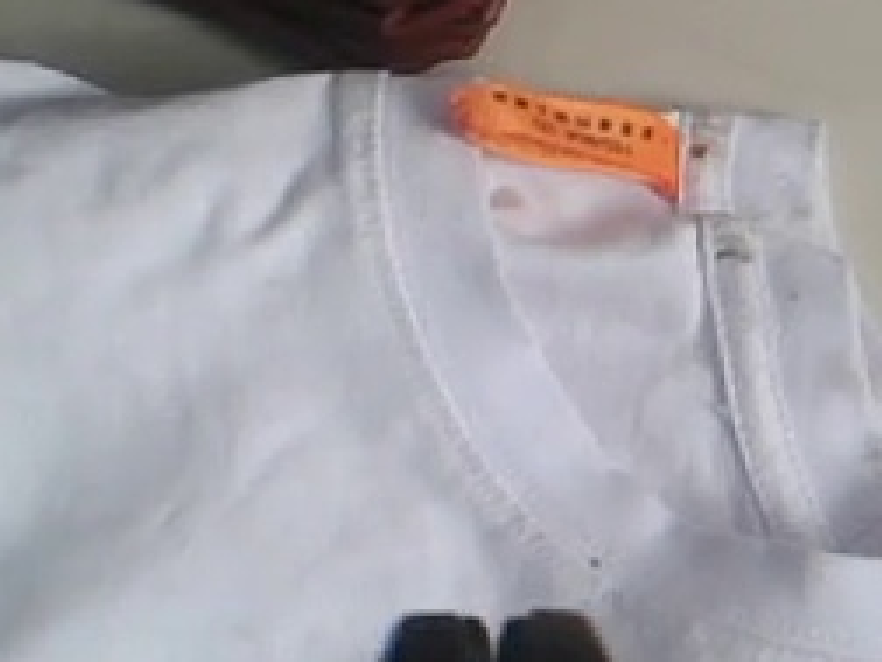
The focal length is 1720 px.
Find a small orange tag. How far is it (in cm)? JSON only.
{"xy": [516, 120], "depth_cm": 31.4}
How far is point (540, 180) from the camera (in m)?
0.331
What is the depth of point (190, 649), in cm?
28.3
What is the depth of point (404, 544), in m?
0.293
